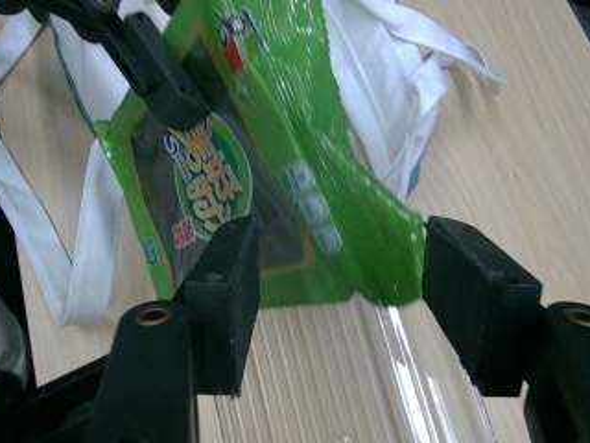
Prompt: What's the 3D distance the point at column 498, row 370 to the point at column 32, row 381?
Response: 385 millimetres

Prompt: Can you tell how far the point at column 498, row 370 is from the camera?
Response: 74 millimetres

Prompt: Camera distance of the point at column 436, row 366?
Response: 317 millimetres

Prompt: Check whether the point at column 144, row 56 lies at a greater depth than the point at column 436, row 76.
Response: no

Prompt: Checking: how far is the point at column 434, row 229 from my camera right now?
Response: 94 millimetres

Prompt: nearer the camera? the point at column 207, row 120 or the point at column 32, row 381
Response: the point at column 207, row 120

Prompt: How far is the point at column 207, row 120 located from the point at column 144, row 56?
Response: 29 millimetres

